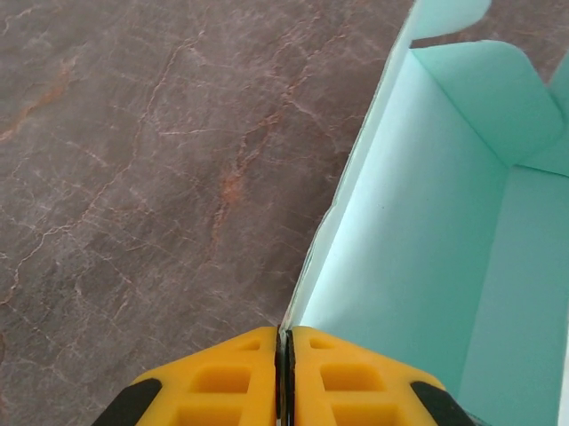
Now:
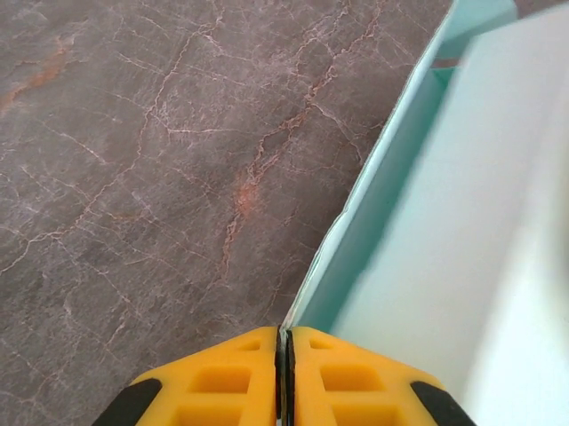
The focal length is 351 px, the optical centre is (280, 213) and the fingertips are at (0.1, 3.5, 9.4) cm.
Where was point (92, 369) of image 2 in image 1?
[100, 341]
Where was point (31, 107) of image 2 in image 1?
[41, 121]
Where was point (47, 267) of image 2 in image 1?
[60, 255]
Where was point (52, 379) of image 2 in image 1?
[67, 349]
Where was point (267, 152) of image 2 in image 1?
[248, 147]
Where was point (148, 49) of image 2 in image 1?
[140, 64]
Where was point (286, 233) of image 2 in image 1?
[268, 218]
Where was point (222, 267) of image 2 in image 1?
[211, 250]
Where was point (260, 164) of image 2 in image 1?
[243, 158]
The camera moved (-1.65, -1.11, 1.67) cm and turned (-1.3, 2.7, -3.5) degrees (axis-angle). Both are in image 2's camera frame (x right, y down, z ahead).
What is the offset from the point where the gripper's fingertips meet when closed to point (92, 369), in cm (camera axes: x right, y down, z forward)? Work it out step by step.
Match in image 1: (100, 341)
Lens distortion: small
Without the rotation = (100, 341) rotated by (1.3, -2.7, 3.5) degrees = (73, 323)
Shift in y = 323 - 369 = -46 px
Pixels from centre = 323 - 213 = 110 px
Depth = (focal length · move down - pixels from centre · move ahead) / shift = (351 · (-1.11) - 110 · 1.67) / (-46) = (-389.61 - 183.7) / (-46) = -573.31 / (-46) = 12.5 cm
Right of the camera = (x - centre x) · depth / focal length = (92 - 280) · 12.5 / 351 = -6.7 cm
Down from the camera = (y - centre y) · depth / focal length = (369 - 213) · 12.5 / 351 = 5.6 cm
Offset = (right, down, depth) - fingertips = (-6.7, 5.6, 12.5) - (0.1, 3.5, 9.4) = (-6.8, 2.1, 3.1) cm
Between the fingers? no
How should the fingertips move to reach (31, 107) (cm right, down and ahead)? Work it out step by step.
Match in image 1: (41, 121)
Lens distortion: small
Without the rotation = (41, 121) rotated by (1.3, -2.7, 3.5) degrees = (21, 94)
Shift in y = 94 - 107 = -13 px
Pixels from centre = 94 - 213 = -119 px
Depth = (focal length · move down - pixels from centre · move ahead) / shift = (351 · (-1.11) - (-119) · 1.67) / (-13) = (-389.61 - (-198.73)) / (-13) = -190.88 / (-13) = 14.7 cm
Right of the camera ≈ -10.6 cm
Down from the camera ≈ -4.5 cm
Offset = (right, down, depth) - fingertips = (-10.6, -4.5, 14.7) - (0.1, 3.5, 9.4) = (-10.7, -8.0, 5.3) cm
Between the fingers? no
